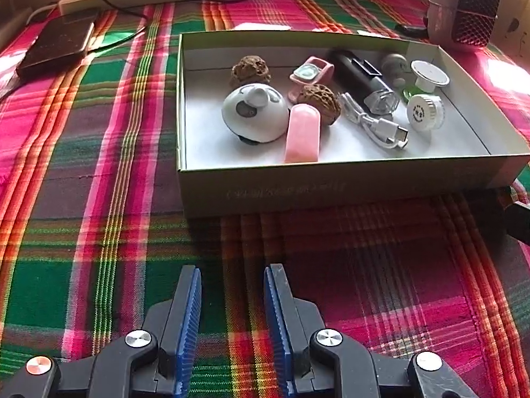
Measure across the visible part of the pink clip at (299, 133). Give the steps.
Physical span ≈ 1.8 cm
Edges: (287, 132), (320, 136)
Span in the image = √((320 − 287)² + (136 − 132)²) = 33 px
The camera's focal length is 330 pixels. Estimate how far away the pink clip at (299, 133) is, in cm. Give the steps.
Depth = focal length × physical span ÷ span in the image = 330 × 1.8 ÷ 33 = 18.0 cm
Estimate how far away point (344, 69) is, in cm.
23.5
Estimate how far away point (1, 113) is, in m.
0.230
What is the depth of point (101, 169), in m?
0.190
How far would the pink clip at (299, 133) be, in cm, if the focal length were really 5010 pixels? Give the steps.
Depth = focal length × physical span ÷ span in the image = 5010 × 1.8 ÷ 33 = 273.3 cm
